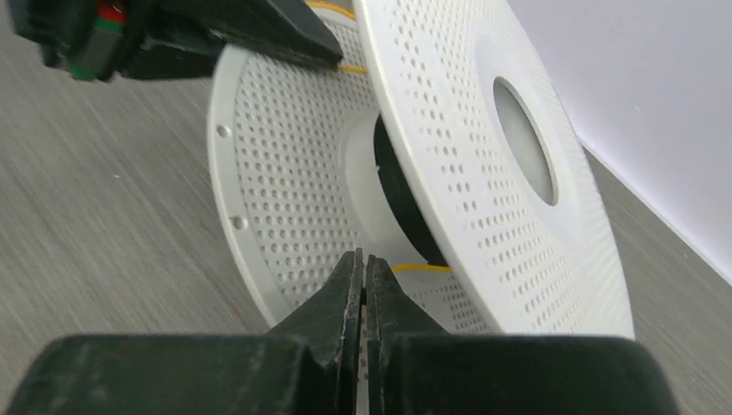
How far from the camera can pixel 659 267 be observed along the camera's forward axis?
0.481m

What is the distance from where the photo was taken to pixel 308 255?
146 mm

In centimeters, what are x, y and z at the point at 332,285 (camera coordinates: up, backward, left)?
(-2.0, -11.0, 0.8)

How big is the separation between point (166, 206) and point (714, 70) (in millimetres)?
562

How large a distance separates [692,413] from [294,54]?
0.470 meters

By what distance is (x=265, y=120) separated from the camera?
153 mm

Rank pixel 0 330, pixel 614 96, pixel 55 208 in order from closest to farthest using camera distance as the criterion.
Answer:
pixel 0 330
pixel 55 208
pixel 614 96

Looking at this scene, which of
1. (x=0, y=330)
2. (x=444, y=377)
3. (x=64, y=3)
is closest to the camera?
(x=444, y=377)

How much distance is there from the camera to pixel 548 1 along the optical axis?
546 millimetres

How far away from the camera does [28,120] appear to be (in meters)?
0.338

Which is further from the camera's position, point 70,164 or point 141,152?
point 141,152

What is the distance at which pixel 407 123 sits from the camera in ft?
0.319

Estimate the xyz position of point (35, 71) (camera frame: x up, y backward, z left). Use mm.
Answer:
(112, -363, 274)

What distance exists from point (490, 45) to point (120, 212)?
11.19 inches

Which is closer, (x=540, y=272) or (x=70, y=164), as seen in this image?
(x=540, y=272)

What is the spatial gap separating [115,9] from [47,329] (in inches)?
9.16

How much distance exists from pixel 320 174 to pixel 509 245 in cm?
7.6

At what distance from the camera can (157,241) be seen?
12.59 inches

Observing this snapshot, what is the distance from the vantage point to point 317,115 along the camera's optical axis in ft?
0.575

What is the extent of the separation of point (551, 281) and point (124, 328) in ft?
0.880

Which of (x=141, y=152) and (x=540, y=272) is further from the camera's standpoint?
(x=141, y=152)

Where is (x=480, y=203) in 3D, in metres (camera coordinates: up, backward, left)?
(0.001, -0.113, -0.030)

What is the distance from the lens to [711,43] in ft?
1.481
